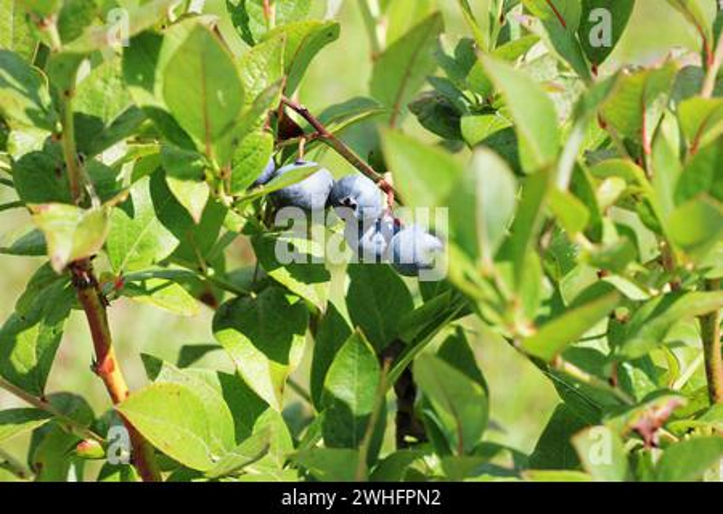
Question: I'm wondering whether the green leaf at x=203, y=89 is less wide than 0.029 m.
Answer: Yes

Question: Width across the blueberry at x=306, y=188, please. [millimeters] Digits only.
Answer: 14

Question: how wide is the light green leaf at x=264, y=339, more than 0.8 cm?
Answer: Yes

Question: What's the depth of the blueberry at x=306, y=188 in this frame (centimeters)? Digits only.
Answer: 40

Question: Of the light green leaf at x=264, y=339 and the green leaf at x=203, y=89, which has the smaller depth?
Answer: green leaf

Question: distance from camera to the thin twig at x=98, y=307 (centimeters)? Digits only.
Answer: 39

